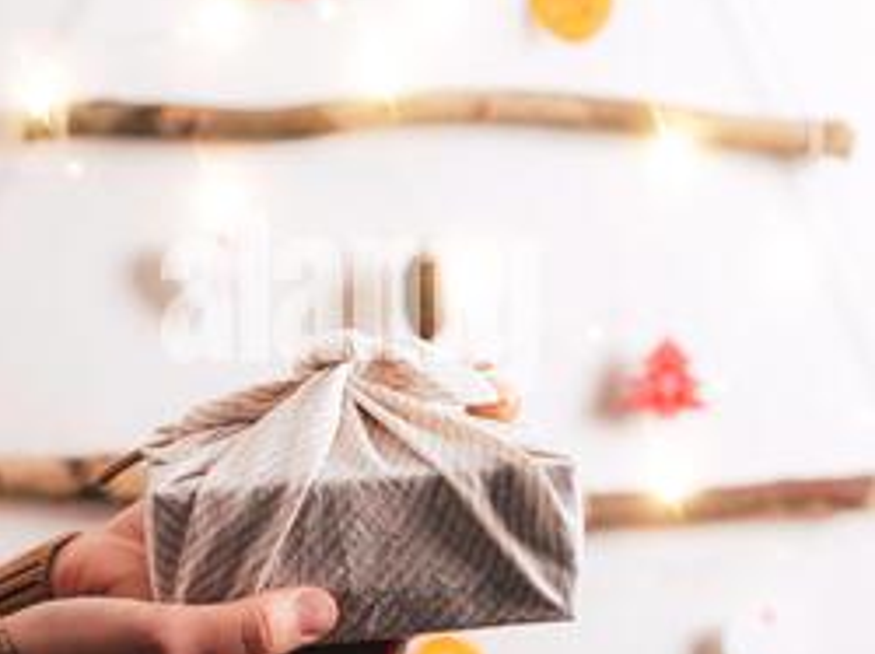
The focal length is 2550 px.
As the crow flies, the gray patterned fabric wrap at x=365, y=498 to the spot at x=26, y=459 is 2.2 feet.
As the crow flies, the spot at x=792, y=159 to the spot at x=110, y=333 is 1.7 feet.
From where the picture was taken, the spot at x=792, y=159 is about 6.1 feet away.
